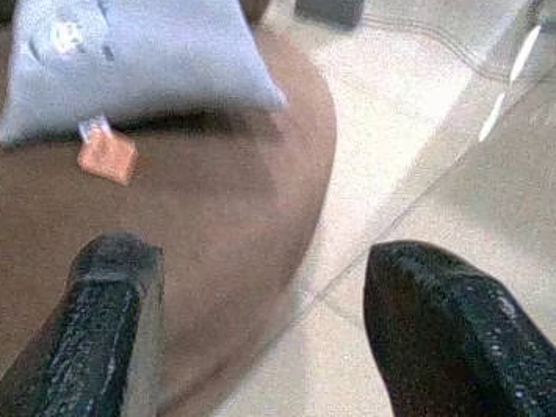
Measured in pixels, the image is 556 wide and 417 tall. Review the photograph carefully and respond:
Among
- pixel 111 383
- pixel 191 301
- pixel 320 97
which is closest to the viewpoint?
pixel 111 383

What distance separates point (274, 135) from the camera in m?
0.696

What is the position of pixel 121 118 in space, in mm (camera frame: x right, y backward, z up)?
(-152, -605, 87)

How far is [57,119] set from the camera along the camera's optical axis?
58.5 cm

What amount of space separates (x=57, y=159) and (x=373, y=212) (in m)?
0.707

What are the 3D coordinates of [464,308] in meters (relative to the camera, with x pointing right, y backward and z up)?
(0.020, -0.073, -0.011)

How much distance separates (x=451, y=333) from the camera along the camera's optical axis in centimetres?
7.3

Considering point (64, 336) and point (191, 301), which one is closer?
point (64, 336)

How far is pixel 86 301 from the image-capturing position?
0.233 ft

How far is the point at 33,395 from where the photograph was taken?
6.0 centimetres

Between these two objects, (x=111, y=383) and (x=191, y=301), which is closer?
(x=111, y=383)

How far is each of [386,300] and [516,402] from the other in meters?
0.035

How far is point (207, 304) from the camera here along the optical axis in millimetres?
579

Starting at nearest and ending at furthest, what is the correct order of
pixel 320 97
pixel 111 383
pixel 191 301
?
pixel 111 383, pixel 191 301, pixel 320 97

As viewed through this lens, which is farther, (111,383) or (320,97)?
(320,97)

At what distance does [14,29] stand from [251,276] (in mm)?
338

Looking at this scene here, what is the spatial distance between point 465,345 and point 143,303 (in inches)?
1.40

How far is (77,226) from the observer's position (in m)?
0.554

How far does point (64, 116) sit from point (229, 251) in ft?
0.655

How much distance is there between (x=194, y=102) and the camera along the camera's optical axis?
0.602 metres

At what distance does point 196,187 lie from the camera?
0.617 m

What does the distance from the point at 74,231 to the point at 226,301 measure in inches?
6.14

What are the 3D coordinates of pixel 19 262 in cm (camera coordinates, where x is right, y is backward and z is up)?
(-21.9, -52.2, -4.6)
